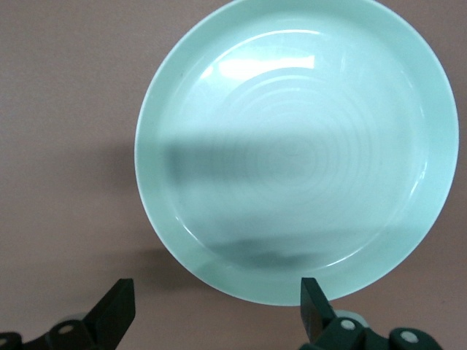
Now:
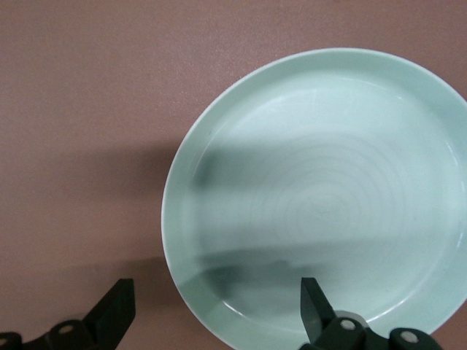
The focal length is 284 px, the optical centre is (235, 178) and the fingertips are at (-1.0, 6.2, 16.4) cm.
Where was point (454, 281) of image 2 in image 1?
[415, 220]
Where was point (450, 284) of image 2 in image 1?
[412, 224]
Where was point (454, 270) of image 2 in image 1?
[416, 210]
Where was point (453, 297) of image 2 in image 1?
[414, 236]
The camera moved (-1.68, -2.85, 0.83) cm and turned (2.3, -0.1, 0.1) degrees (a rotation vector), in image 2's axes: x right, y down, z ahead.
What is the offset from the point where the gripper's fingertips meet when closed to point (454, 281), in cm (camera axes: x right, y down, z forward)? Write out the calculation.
In image 1: (415, 220)
Lens distortion: small
Without the rotation = (415, 220) rotated by (-2.3, 0.1, -0.1) degrees = (417, 231)
Parallax in y = 231 − 281 = -50 px
Pixels from centre = 231 − 178 = 53 px
Depth = (focal length × move down − pixels from centre × move ahead) / parallax = (284 × (-2.85) − 53 × 0.83) / (-50) = (-809.4 − 43.99) / (-50) = -853.39 / (-50) = 17.1 cm
Right of the camera ≈ 13.3 cm
Down from the camera ≈ 6.3 cm
From the fingertips = (right, down, depth) − fingertips = (13.3, 6.3, 17.1) − (-1.0, 6.2, 16.4) = (14.3, 0.1, 0.7) cm
Between the fingers? no
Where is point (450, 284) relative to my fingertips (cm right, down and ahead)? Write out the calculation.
In image 1: (412, 224)
Lens distortion: small
Without the rotation = (412, 224) rotated by (-2.3, 0.1, -0.1) degrees = (414, 236)
Parallax in y = 236 − 284 = -48 px
Pixels from centre = 236 − 178 = 58 px
Depth = (focal length × move down − pixels from centre × move ahead) / parallax = (284 × (-2.85) − 58 × 0.83) / (-48) = (-809.4 − 48.14) / (-48) = -857.54 / (-48) = 17.9 cm
Right of the camera ≈ 13.7 cm
Down from the camera ≈ 6.8 cm
From the fingertips = (right, down, depth) − fingertips = (13.7, 6.8, 17.9) − (-1.0, 6.2, 16.4) = (14.7, 0.6, 1.5) cm
Between the fingers? no
